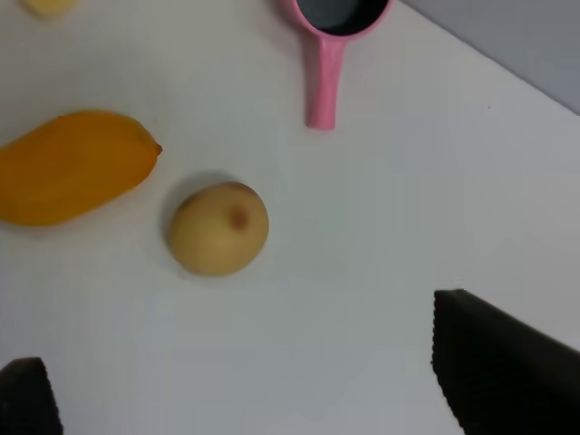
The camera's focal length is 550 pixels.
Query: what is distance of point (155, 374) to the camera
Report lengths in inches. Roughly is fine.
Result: 15 inches.
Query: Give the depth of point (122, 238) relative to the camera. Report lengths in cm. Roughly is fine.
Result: 39 centimeters.
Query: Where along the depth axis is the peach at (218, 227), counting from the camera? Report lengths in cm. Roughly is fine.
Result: 34 centimeters.
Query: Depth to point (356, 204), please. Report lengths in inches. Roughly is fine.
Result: 18 inches.
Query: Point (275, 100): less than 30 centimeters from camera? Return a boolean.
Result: False
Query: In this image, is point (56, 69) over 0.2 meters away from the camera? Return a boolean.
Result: True
